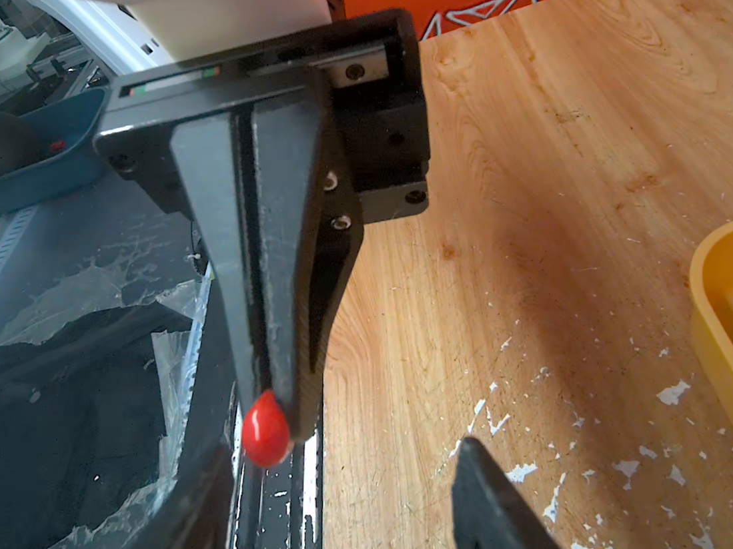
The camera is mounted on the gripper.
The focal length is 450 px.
Before approaching the sleeve, how far must I move horizontally and vertically to be lined up? Measure in centimeters. Answer: Left: 1.7 centimetres, then up: 0.5 centimetres
Tell me how far into the scene the sleeve sits, measured from the camera. Measure in centimeters. Answer: Around 9.5 centimetres
